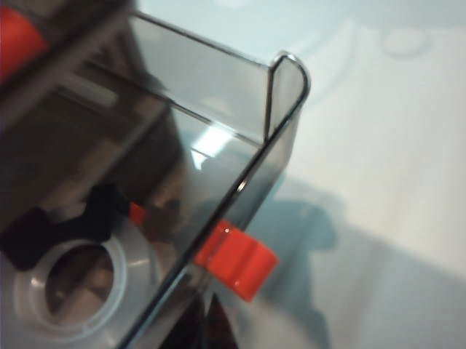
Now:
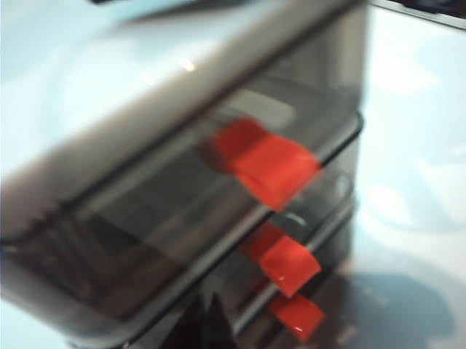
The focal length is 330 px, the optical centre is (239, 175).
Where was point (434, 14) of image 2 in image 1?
out of view
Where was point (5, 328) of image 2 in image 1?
out of view
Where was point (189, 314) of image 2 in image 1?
on the gripper
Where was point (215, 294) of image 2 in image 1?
on the gripper
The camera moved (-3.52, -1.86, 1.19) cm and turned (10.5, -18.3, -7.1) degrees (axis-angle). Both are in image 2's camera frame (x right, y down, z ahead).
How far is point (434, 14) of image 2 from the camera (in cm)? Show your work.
Match in image 1: out of view, so can't triangulate
Depth by eye ≈ 37.8 cm
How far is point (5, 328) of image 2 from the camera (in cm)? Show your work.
Match in image 1: out of view, so can't triangulate
Depth by eye ≈ 21.7 cm
